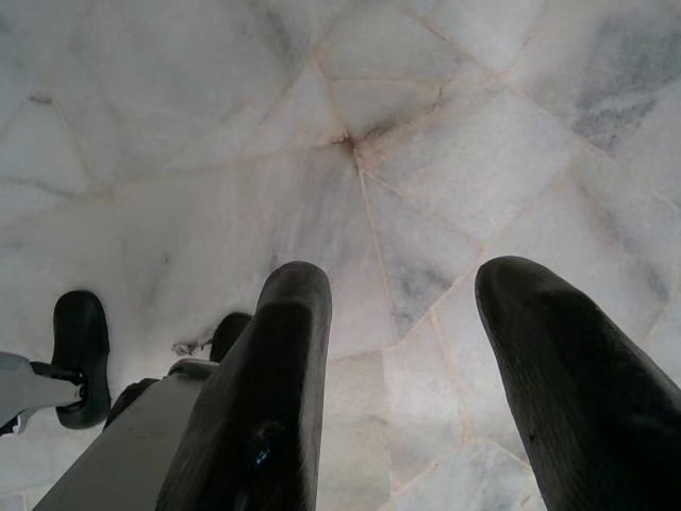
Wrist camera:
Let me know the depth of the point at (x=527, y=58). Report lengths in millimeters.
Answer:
659 mm
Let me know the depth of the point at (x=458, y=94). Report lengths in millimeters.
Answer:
653 mm
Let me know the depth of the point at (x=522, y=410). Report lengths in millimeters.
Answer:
78 mm
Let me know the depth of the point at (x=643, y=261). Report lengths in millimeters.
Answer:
673 mm
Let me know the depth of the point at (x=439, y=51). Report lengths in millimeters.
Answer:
651 mm
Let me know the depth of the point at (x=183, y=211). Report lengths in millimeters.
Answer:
639 mm
